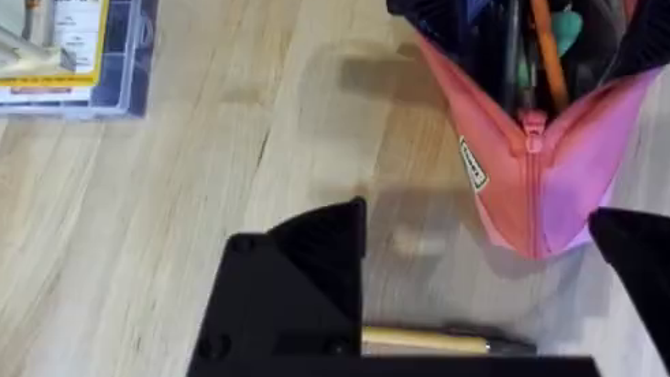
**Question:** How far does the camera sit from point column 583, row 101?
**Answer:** 27.7 centimetres.

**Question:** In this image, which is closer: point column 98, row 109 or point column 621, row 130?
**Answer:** Point column 621, row 130.

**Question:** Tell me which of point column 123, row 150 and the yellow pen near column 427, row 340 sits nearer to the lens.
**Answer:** The yellow pen near column 427, row 340.

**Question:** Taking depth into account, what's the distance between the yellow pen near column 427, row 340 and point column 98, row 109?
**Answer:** 30.2 centimetres.

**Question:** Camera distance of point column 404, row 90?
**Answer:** 38.2 centimetres.

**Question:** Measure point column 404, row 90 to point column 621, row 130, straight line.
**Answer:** 15.6 centimetres.

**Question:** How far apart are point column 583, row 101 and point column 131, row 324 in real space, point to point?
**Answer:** 35.8 centimetres.

